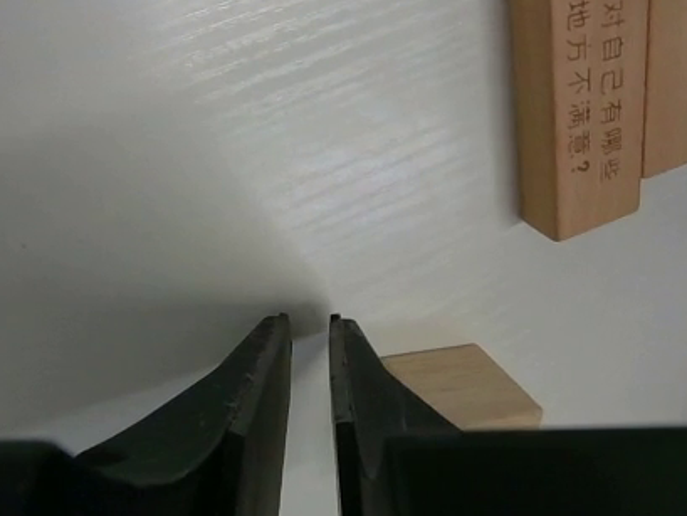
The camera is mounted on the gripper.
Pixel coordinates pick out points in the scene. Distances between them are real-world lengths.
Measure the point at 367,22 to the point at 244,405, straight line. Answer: Around 78 mm.
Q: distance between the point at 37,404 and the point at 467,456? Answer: approx 126 mm
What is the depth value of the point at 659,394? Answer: Roughly 218 mm.
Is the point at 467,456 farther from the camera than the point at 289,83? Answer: No
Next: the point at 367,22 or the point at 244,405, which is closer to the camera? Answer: That would be the point at 244,405.
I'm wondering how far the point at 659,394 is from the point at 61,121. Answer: Just about 198 mm.
